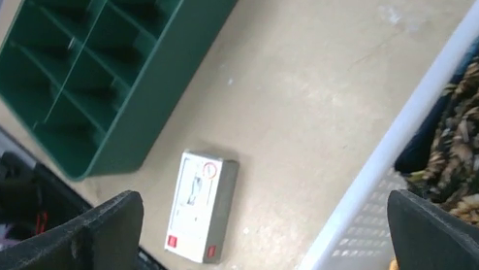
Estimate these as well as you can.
Question: Would the box at pixel (207, 172) make it through a 20 mm-wide passage?
Answer: no

Question: Please report the distance between the lens and the white basket.
Answer: approx. 320 mm

Question: How far is the white basket at pixel (344, 263) located from the box at pixel (207, 172)?
Answer: approx. 180 mm

